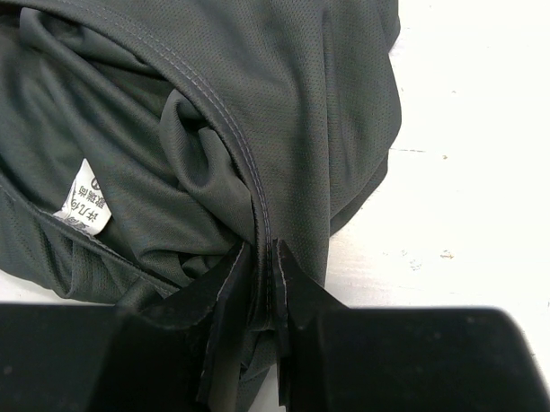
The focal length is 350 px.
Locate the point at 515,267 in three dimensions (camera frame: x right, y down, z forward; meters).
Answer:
(0.114, 0.030, 0.165)

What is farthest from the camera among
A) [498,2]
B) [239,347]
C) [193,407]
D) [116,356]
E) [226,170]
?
[498,2]

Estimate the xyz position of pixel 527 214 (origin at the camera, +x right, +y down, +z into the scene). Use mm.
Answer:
(122, 4, 168)

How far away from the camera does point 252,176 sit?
14.0cm

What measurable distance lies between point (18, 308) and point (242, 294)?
85mm

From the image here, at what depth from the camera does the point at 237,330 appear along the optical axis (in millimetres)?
107

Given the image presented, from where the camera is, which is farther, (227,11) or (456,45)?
(456,45)

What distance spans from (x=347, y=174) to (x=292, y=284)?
75mm

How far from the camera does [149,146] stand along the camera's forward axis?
14.8 cm

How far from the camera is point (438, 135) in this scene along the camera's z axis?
0.18 m

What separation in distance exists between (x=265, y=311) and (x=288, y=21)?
11.9cm

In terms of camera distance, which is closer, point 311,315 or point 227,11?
point 311,315

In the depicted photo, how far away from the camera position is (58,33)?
0.15 m

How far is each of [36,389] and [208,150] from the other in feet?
0.38

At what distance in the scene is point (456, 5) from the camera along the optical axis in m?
0.19

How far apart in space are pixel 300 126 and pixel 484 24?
0.12 metres

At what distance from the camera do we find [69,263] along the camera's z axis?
0.524ft

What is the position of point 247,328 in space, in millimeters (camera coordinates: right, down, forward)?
(-10, 46, 133)

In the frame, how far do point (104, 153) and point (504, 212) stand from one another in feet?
0.61

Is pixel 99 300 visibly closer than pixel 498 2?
Yes

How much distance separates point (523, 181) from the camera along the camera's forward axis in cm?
17.0

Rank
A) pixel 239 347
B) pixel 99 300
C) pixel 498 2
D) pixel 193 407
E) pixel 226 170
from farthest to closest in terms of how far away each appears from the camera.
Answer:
pixel 498 2 → pixel 99 300 → pixel 226 170 → pixel 239 347 → pixel 193 407

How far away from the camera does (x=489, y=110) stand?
0.579 feet
